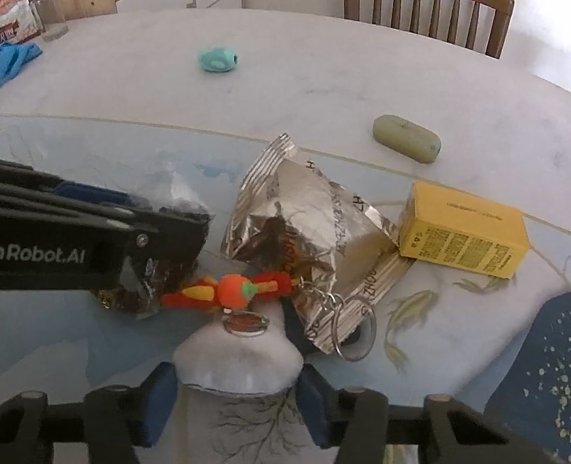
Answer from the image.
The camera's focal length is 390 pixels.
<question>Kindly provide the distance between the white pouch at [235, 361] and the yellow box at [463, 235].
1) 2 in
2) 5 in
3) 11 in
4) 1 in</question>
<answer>2</answer>
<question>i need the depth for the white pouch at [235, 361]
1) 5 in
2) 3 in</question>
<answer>1</answer>
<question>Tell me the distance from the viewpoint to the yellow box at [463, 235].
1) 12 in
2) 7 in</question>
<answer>2</answer>
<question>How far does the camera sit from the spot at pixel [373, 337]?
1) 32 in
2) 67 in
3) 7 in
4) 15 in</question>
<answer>3</answer>
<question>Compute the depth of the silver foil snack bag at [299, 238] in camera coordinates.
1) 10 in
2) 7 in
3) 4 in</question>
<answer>2</answer>
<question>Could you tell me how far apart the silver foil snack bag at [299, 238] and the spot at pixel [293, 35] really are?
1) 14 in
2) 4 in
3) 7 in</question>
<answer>1</answer>
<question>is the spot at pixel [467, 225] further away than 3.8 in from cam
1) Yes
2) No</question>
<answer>1</answer>
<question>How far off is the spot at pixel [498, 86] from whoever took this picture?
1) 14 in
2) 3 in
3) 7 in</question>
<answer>1</answer>
